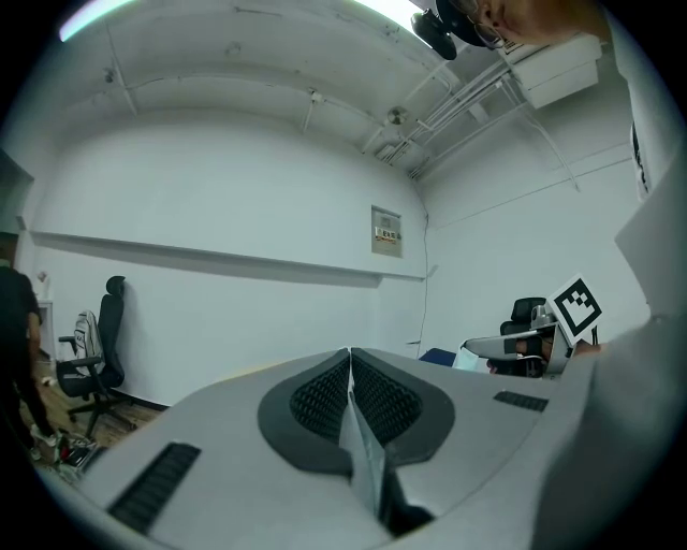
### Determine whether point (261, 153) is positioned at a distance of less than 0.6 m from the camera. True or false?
false

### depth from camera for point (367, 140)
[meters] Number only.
1.57

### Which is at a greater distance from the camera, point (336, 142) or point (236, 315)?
point (336, 142)

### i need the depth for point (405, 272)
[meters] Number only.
1.74

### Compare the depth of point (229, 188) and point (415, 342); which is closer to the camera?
point (229, 188)

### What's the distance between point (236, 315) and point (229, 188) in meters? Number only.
1.01

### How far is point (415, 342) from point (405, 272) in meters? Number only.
0.85

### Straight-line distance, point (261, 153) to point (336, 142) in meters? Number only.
0.87

